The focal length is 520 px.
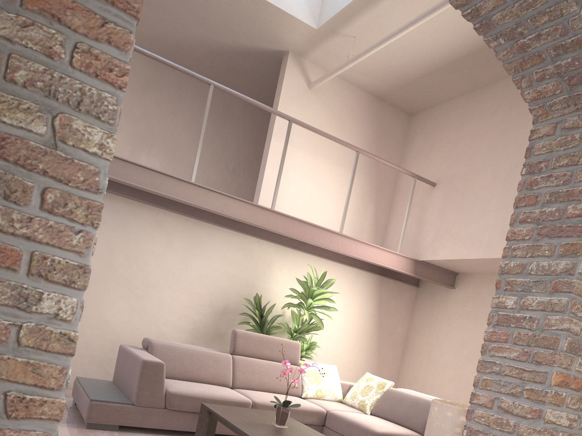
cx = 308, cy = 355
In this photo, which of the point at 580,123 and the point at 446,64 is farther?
the point at 446,64

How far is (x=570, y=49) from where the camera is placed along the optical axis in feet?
6.62

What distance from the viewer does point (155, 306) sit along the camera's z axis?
5593mm

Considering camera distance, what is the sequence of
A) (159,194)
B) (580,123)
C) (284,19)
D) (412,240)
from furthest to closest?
(412,240)
(284,19)
(159,194)
(580,123)

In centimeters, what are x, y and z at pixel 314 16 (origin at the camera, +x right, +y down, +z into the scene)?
(6, -361, 548)

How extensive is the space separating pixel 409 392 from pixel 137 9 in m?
4.35

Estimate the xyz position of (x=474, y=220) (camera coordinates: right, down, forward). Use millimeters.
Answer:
(1846, -1504, 5736)

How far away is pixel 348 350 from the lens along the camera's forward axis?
6.94 meters

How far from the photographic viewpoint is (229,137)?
7.57 meters

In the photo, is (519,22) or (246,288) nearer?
(519,22)

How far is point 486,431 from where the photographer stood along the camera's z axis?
2.33 metres

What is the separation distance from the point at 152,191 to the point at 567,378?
393 cm

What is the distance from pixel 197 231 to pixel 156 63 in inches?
116

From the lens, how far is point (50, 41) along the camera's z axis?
1.09 m

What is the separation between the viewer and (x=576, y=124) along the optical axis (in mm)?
2188

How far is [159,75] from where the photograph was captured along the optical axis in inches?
275

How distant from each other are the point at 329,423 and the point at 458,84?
4271 millimetres

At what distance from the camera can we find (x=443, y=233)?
612 cm

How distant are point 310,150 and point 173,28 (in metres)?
2.12

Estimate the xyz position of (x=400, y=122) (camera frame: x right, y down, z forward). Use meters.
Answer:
(1.25, -3.15, 6.96)

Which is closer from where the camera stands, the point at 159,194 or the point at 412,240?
the point at 159,194

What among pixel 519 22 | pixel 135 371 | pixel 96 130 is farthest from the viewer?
pixel 135 371

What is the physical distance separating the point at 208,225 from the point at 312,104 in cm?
205
